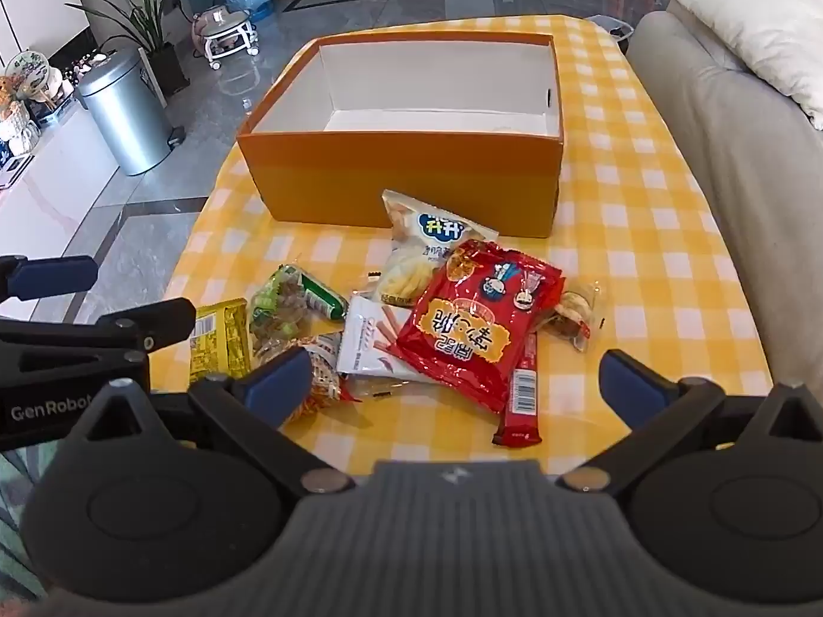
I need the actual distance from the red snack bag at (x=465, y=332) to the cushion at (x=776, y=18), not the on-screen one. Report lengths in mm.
approx. 755 mm

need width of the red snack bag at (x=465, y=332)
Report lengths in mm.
approx. 78 mm

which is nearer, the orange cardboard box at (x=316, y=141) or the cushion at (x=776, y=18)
the orange cardboard box

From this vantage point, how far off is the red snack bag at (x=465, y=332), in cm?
approx. 30.4 cm

